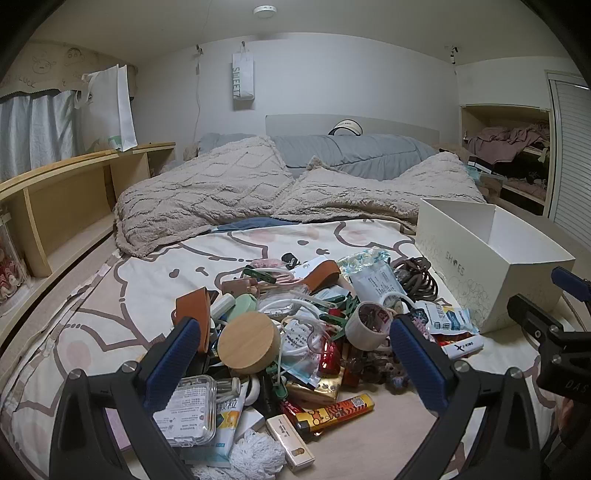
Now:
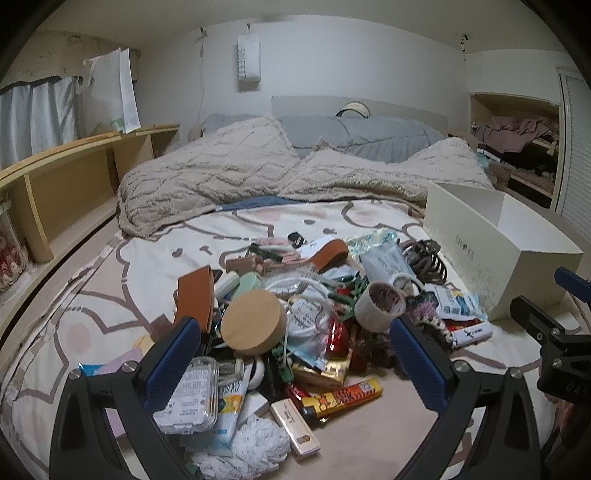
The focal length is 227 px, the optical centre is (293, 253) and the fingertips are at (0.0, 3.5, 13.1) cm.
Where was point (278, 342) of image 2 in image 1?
[272, 361]
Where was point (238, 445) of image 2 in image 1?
[236, 457]
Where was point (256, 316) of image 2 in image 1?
[251, 335]
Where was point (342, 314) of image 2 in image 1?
[333, 333]
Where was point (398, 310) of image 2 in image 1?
[387, 329]
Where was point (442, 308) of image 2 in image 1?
[432, 324]
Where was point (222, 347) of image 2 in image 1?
[219, 366]
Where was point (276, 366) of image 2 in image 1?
[271, 384]
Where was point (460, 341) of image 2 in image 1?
[450, 355]
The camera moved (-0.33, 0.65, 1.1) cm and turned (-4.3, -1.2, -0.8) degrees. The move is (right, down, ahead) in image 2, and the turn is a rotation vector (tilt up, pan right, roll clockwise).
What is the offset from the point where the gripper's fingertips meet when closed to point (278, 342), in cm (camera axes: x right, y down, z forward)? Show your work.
Same point in image 1: (272, 361)
Lens distortion: small
Without the rotation = (272, 361) rotated by (4.3, 1.2, 0.8) degrees = (276, 340)
Shift in x = 276 - 278 = -2 px, too small to triangulate
Depth by eye ~ 19.1 cm
Right of the camera ~ -1.3 cm
Down from the camera ~ 7.9 cm
Offset = (right, down, depth) - fingertips = (-1.3, 7.9, 19.1) - (0.0, 3.5, 13.1) = (-1.3, 4.4, 6.0) cm
Between the fingers? no
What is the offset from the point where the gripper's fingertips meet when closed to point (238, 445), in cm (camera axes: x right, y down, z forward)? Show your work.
Same point in image 1: (236, 457)
Lens distortion: too large to triangulate
Depth by eye ~ 11.2 cm
Right of the camera ~ -3.8 cm
Down from the camera ~ 13.3 cm
Offset = (right, down, depth) - fingertips = (-3.8, 13.3, 11.2) - (0.0, 3.5, 13.1) = (-3.8, 9.8, -1.9) cm
Between the fingers? no
